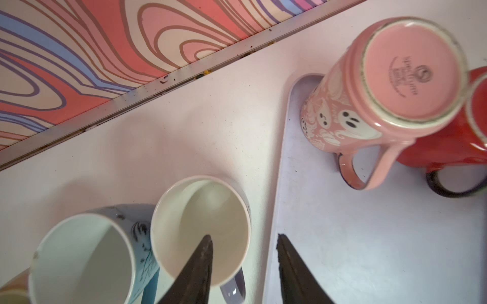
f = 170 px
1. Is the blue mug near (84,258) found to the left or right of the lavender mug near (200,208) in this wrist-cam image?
left
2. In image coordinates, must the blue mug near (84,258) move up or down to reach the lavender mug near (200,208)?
up
